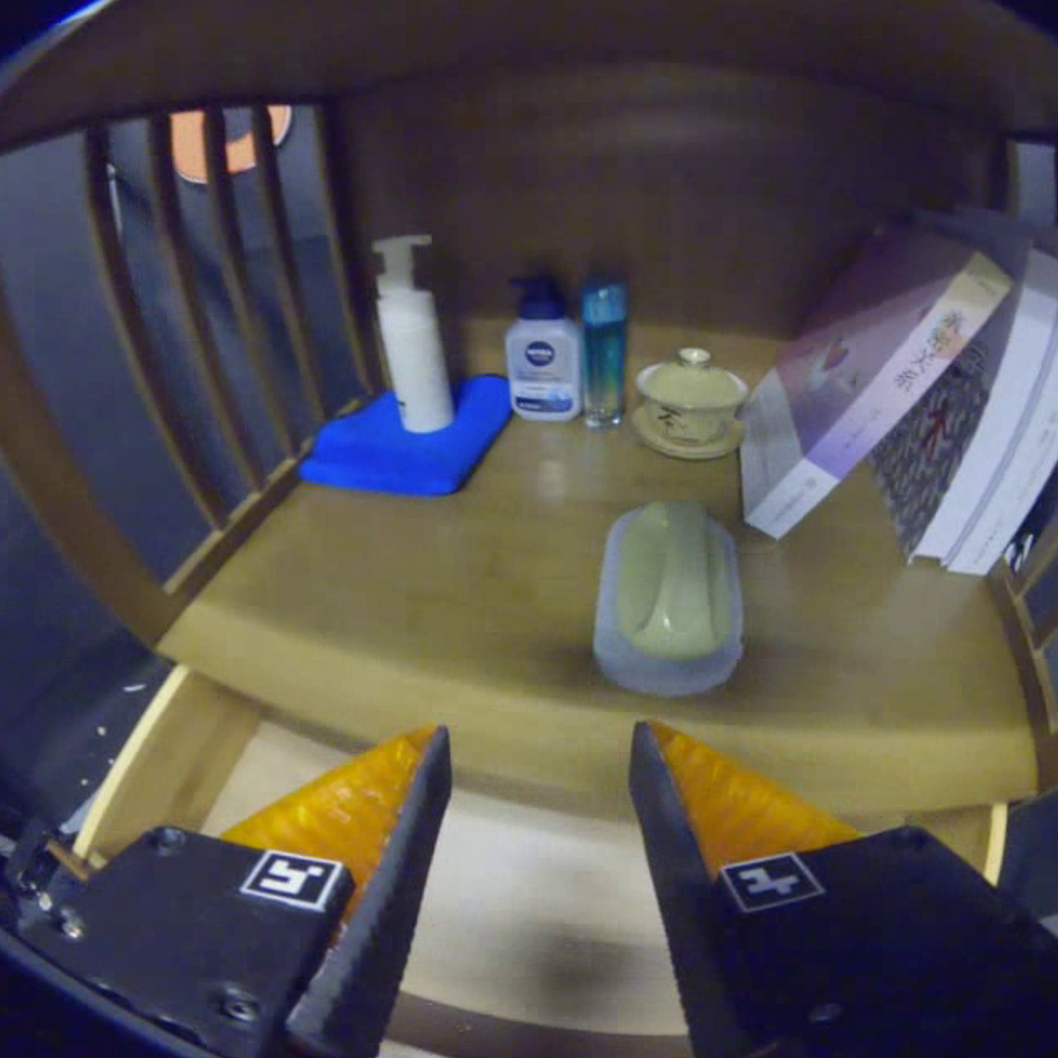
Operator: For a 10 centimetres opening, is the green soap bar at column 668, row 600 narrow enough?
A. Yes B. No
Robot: A
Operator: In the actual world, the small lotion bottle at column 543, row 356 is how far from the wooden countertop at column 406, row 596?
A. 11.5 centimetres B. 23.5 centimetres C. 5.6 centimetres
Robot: B
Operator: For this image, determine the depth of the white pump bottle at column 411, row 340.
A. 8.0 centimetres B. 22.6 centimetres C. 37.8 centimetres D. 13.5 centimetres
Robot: C
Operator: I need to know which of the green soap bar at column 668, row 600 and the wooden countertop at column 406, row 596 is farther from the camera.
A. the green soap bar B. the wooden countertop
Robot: B
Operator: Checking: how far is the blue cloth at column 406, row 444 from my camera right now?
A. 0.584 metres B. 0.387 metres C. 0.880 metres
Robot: B
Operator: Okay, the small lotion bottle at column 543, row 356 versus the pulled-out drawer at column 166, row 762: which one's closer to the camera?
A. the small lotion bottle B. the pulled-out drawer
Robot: B
